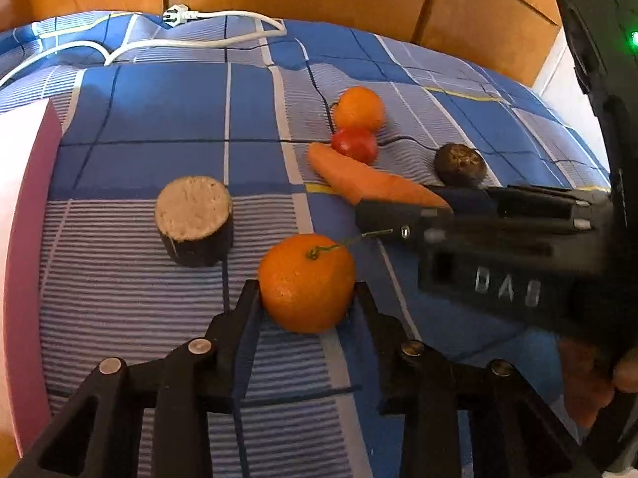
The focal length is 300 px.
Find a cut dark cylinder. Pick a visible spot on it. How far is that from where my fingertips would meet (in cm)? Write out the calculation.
Where the fingertips would meet: pixel (304, 288), depth ≈ 13.1 cm
Cut dark cylinder: pixel (193, 214), depth ≈ 11.8 cm
Forward = object depth − fingertip depth = 11.8 − 13.1 = -1.3 cm
Right of the fingertips ≈ -4.5 cm
Down from the fingertips ≈ -3.3 cm
Total distance = √(forward² + right² + down²) = √((-1.3)² + (-4.5)² + (-3.3)²) = 5.7 cm
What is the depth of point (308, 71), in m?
0.262
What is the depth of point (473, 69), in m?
0.403
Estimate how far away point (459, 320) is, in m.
0.128
